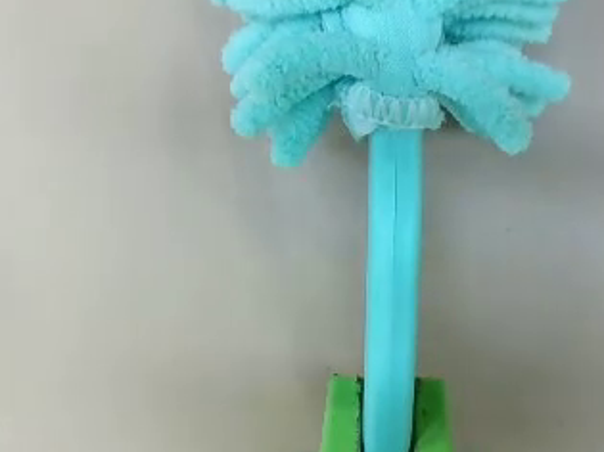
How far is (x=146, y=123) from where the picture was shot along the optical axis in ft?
0.70

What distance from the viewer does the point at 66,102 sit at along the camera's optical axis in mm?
219

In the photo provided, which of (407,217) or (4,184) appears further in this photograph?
(4,184)

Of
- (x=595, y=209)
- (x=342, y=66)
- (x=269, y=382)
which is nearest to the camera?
(x=342, y=66)

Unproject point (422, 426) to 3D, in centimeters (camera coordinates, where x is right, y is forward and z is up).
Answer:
(2.2, 12.4, -3.8)

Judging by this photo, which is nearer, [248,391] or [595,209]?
[595,209]

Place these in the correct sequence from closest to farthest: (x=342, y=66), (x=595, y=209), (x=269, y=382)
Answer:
(x=342, y=66) → (x=595, y=209) → (x=269, y=382)

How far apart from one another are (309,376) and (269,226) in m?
0.05

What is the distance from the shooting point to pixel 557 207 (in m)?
0.19

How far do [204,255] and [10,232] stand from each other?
2.88 inches

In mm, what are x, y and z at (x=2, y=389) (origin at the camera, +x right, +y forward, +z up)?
(-110, 233, -60)

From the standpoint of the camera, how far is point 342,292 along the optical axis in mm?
204

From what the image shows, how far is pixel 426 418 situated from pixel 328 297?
3.22 inches

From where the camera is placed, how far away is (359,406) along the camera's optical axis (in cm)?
12.7

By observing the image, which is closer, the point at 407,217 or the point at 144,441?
the point at 407,217

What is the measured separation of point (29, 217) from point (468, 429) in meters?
0.16

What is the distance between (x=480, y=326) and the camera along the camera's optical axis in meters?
0.20

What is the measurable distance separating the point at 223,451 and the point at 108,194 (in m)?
0.09

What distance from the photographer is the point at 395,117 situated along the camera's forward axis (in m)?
0.11

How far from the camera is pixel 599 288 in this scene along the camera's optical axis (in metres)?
0.19

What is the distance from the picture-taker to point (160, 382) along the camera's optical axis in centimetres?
21.9

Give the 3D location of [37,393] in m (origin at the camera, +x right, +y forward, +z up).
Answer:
(-0.094, 0.229, -0.059)

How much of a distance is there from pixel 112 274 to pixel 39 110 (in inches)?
2.41
